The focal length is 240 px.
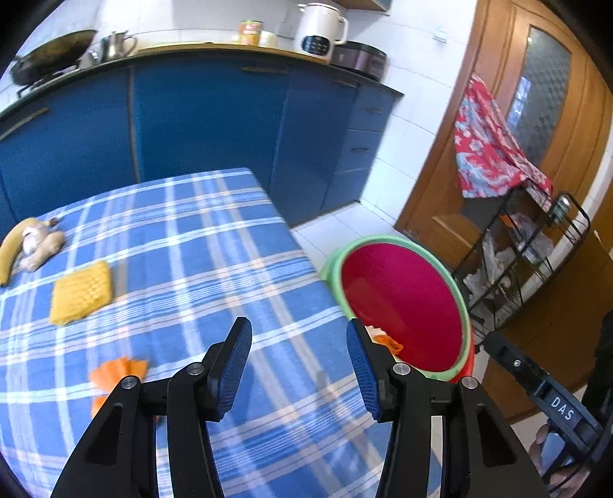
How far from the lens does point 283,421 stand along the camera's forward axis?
5.90 inches

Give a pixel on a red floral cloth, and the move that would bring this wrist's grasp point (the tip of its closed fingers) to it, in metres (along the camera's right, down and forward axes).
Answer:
(490, 149), offset (0.866, -0.546, 0.601)

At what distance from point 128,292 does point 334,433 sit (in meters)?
0.23

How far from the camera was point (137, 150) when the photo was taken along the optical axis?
0.43m

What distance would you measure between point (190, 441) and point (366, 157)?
1.39 m

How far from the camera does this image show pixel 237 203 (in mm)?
326

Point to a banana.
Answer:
(13, 245)

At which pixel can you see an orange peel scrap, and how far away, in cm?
(114,374), 12.6 cm

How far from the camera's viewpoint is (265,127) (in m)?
0.66

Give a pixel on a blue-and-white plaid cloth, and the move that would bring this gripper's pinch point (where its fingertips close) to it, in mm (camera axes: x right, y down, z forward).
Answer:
[184,238], offset (-141, -63, 129)

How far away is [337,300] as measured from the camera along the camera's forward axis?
0.26 metres

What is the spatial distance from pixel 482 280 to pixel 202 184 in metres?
1.11

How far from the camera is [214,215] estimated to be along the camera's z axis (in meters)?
0.30

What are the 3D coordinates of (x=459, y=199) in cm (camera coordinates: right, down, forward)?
(83.9, -33.0, 101.5)

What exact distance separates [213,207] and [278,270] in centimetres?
14.0

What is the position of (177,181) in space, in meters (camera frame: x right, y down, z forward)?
(-0.210, -0.137, 0.347)

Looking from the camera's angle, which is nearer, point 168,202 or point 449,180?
point 168,202

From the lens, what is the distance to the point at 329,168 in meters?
1.05

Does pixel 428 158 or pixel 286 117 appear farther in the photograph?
pixel 428 158

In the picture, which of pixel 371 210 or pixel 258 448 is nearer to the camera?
pixel 258 448

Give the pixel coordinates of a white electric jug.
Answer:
[320,30]

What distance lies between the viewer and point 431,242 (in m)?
1.25

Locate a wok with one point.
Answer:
(50, 53)
